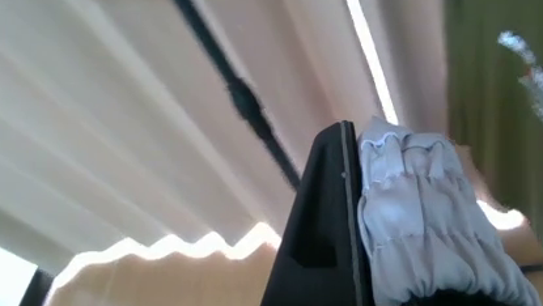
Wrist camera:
1. How much depth separates the spot at pixel <368, 102> from the spot at pixel <114, 178> in millimetres? Use a full sentence.
The depth of the spot at pixel <114, 178> exceeds that of the spot at pixel <368, 102> by 313 millimetres.
2. Is the spot at pixel <148, 39> set back farther from the camera than the spot at pixel <107, 178>?
No.
3. Can you tell me which is farther away, the spot at pixel <161, 209> or the spot at pixel <37, 287>? Use a full sentence.
Of the spot at pixel <161, 209> and the spot at pixel <37, 287>, the more remote from the camera is the spot at pixel <37, 287>.
4. Estimate how far from the lens the spot at pixel <288, 39> is. I need it in millimetres. Use a full sentence.
Looking through the camera, the spot at pixel <288, 39> is about 724 millimetres away.
